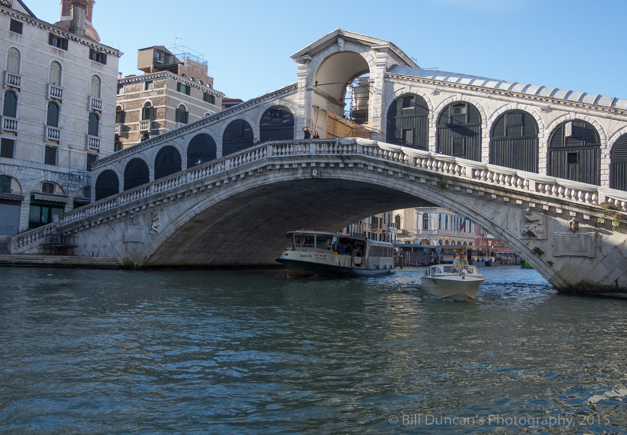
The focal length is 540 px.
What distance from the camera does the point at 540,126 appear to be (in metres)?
22.9

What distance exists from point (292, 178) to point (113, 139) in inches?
731

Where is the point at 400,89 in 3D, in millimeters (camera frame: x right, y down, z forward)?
(4224, -6211, 26188)

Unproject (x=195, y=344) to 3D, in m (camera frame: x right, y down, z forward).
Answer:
(-2.08, 2.22, 9.48)

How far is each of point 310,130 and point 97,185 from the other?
1564 cm

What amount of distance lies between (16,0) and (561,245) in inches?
1339

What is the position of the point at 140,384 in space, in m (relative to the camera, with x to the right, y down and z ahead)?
(-2.23, 2.15, 6.95)

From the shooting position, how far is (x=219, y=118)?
31109 millimetres

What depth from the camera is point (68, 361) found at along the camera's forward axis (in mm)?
7938

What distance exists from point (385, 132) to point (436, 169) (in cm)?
584

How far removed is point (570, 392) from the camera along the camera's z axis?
6973mm

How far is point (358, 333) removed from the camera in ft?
35.9

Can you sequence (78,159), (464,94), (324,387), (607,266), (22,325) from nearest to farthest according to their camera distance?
(324,387) < (22,325) < (607,266) < (464,94) < (78,159)

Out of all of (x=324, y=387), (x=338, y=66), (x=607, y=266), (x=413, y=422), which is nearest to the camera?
(x=413, y=422)

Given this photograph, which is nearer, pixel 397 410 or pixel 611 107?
pixel 397 410

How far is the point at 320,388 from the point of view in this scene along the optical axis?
6934 mm

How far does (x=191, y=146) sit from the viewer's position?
31938 millimetres

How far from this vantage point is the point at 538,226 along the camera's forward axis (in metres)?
19.3

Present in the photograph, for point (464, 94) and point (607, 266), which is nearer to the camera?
point (607, 266)

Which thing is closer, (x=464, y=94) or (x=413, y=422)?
(x=413, y=422)

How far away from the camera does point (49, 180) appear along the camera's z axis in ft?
109

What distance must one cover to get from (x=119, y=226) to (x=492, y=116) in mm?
19418

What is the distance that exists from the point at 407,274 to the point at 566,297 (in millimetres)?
20340
